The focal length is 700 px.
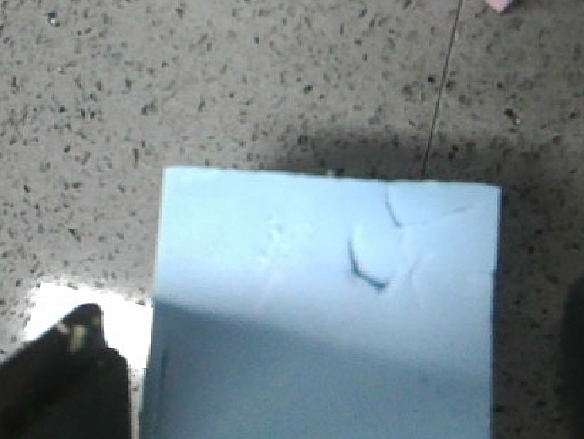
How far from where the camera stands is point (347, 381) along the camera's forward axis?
0.121 m

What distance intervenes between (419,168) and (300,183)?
0.210 ft

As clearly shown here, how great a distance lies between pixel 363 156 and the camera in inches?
7.11

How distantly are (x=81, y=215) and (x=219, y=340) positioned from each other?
84 mm

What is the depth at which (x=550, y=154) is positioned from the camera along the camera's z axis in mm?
173

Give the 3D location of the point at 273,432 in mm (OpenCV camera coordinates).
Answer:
(-3, 36, 122)

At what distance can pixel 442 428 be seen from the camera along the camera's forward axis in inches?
4.65

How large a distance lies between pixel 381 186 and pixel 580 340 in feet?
0.129

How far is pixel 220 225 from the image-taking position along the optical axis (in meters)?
0.125

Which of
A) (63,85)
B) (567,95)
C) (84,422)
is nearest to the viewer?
(84,422)

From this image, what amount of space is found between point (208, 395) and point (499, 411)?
0.084 meters

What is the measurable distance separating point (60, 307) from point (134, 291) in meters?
0.021

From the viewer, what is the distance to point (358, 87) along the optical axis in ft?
0.594

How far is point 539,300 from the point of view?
0.569 feet

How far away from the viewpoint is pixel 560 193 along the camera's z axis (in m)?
0.173

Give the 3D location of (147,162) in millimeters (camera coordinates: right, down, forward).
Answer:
(-39, -15, 190)

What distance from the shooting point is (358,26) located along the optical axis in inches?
7.13

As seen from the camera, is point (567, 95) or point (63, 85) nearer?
point (567, 95)

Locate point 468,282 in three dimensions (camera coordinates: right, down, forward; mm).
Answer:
(30, 11, 118)

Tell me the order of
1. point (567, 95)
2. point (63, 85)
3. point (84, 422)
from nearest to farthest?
1. point (84, 422)
2. point (567, 95)
3. point (63, 85)

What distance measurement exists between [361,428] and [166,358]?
0.035 m

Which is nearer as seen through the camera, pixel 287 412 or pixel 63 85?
pixel 287 412

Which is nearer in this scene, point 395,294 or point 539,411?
point 395,294
